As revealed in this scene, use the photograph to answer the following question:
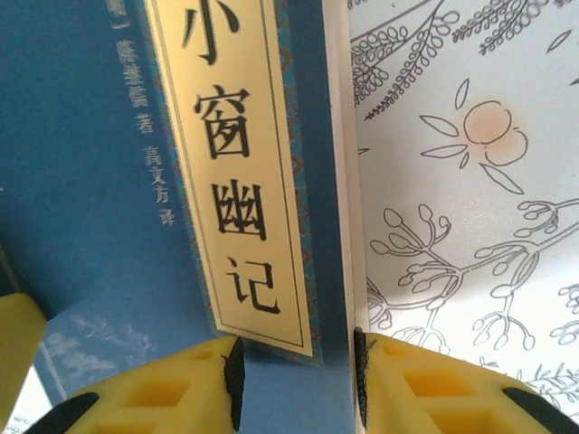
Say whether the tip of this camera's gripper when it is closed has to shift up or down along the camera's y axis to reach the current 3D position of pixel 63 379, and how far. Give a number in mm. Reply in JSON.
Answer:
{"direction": "down", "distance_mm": 27}

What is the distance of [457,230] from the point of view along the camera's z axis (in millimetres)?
95

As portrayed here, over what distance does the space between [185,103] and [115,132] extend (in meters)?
0.02

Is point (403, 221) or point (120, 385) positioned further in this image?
point (403, 221)

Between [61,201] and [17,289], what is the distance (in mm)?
45

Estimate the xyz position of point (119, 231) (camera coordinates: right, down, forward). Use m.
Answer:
(-0.049, 0.004, 0.101)

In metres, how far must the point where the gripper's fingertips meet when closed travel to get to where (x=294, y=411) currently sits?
0.03

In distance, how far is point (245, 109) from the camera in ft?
0.25

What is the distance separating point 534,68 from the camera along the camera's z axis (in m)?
0.08

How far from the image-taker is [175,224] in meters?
0.09

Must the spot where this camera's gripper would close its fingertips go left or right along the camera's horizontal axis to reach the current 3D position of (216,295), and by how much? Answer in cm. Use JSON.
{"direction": "left", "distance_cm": 2.2}

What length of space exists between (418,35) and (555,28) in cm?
2.8

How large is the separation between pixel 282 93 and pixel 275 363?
0.07m

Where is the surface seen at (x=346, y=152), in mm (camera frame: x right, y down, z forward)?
(14, -17, 91)

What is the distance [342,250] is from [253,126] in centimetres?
3.5

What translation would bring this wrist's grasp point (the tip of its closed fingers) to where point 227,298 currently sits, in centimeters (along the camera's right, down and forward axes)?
(-1.9, -1.3, 0.3)

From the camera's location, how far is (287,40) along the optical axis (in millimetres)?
69

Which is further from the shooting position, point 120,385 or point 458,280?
point 458,280

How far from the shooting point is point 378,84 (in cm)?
8.6

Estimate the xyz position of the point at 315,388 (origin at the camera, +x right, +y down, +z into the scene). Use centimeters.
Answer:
(0.6, 4.8, 9.8)

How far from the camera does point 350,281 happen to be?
0.10m

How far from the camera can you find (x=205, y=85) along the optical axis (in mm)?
77

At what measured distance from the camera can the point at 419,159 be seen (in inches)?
3.58

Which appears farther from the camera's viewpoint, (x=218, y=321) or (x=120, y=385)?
(x=218, y=321)

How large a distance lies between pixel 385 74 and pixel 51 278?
0.12 metres
